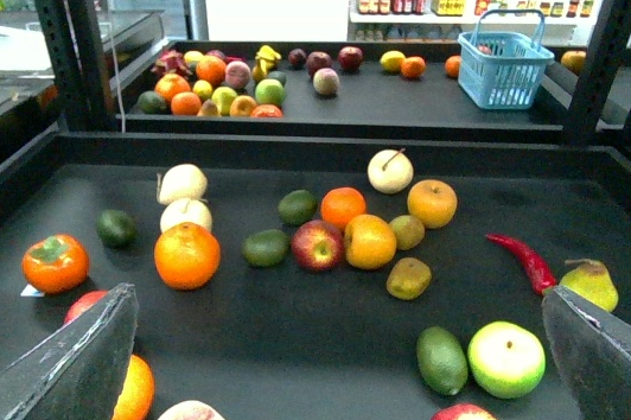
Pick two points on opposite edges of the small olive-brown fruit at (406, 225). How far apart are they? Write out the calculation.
Real span ≈ 5.6 cm
Endpoints: (402, 214), (414, 247)
Apparent span = √((414 - 402)² + (247 - 214)²) = 35 px
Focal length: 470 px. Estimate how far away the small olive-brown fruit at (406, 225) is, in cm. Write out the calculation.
Distance = focal length · real span / apparent span = 470 · 5.6 / 35 = 75.2 cm
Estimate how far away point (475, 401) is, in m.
0.533
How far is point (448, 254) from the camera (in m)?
0.785
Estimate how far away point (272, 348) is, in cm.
62.4
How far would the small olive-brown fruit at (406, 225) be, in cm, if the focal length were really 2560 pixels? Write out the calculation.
Distance = focal length · real span / apparent span = 2560 · 5.6 / 35 = 409.6 cm
